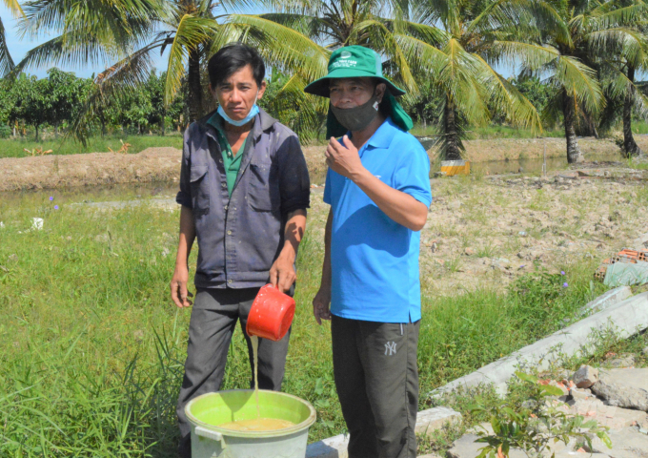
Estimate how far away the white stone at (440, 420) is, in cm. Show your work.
Edge pixels: (414, 429), (461, 414)
Real span ≈ 23.4 cm
Apparent span = √((461 - 414)² + (429 - 414)²) = 49 px
Focal length ≈ 610 px
Depth = focal length · real span / apparent span = 610 · 23.4 / 49 = 291.3 cm
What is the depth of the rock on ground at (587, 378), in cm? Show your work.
Edge pixels: (572, 376), (598, 376)
Real span ≈ 14.3 cm
Apparent span = 598 - 572 = 26 px
Depth = focal length · real span / apparent span = 610 · 14.3 / 26 = 335.5 cm
